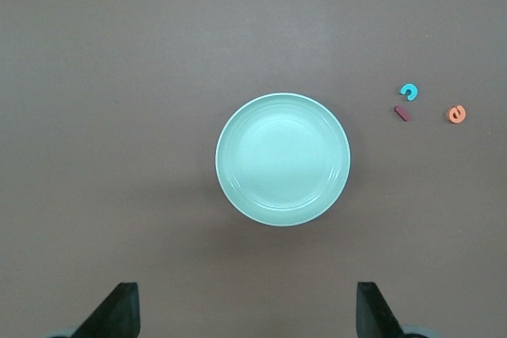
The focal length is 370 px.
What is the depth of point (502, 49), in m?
0.548
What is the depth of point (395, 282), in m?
0.596
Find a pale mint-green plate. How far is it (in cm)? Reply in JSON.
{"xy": [282, 149], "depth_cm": 55.7}
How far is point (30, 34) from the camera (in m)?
0.531
